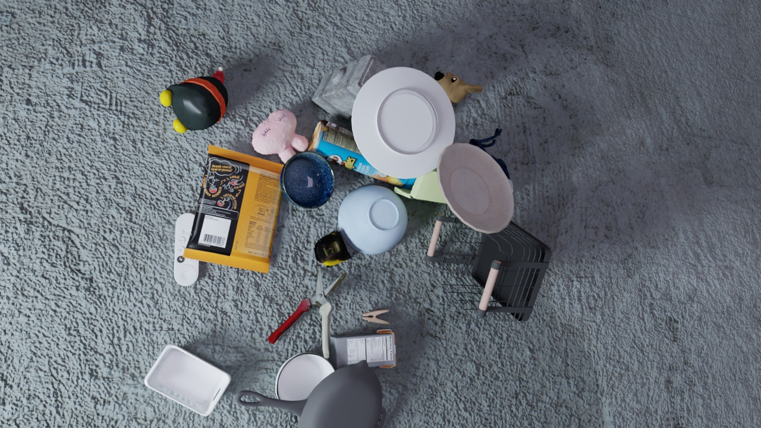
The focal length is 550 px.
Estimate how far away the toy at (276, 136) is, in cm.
109.7
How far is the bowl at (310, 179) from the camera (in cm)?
108.7
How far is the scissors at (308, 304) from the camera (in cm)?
104.1
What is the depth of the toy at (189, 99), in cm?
103.4
